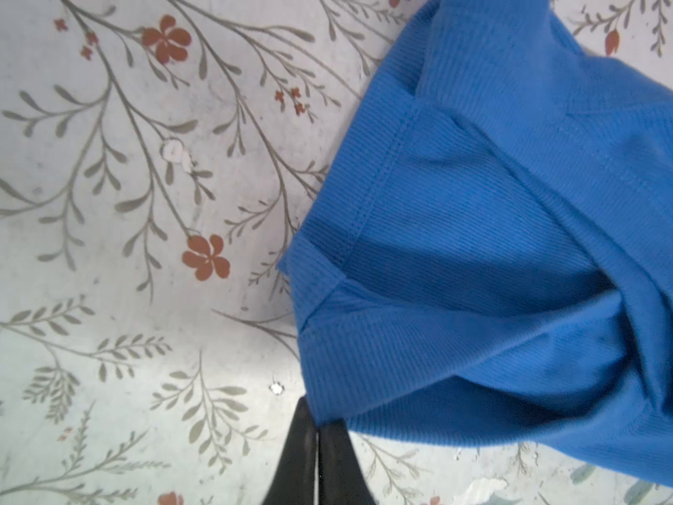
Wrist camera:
Operator: How far does the camera sit from the blue cloth located at (508, 262)?
Robot: about 12.6 cm
Operator: How far does the camera sit from point (105, 244)?
Robot: about 10.3 cm
Operator: How far does the camera sit from point (513, 59)?
Robot: about 10.5 cm
Operator: How far does the camera sit from point (594, 136)?
Robot: about 12.1 cm
Operator: How far does the camera sit from point (109, 113)?
Robot: about 9.8 cm
